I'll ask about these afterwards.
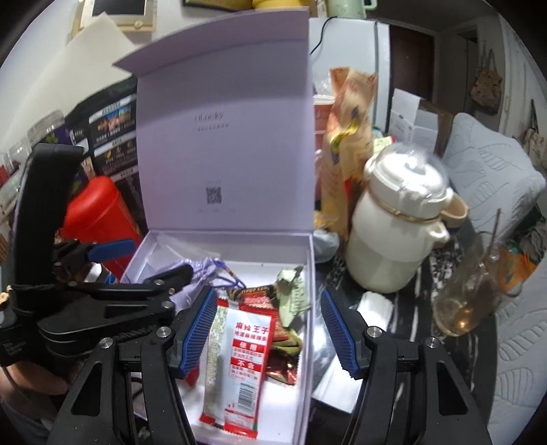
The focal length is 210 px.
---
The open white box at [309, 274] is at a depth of 208 millimetres.
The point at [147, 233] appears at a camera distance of 283 millimetres.
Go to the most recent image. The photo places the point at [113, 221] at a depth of 204 millimetres.
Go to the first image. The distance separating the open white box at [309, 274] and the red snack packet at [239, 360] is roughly 107 millimetres.
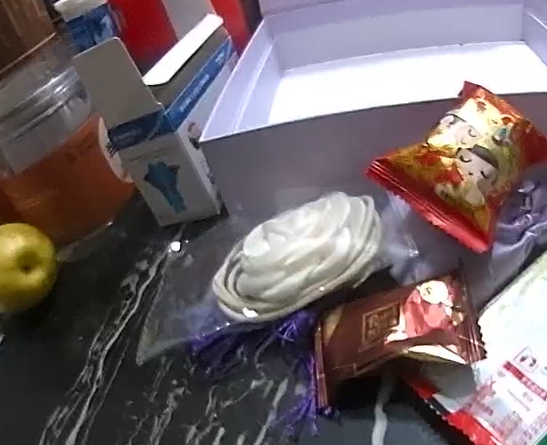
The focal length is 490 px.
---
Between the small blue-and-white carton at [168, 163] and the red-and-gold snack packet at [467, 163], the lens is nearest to the red-and-gold snack packet.
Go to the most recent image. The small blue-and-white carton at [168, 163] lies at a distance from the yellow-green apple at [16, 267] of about 103 millimetres.
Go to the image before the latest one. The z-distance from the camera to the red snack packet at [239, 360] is 149 millimetres.
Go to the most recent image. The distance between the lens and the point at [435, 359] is 146 millimetres.
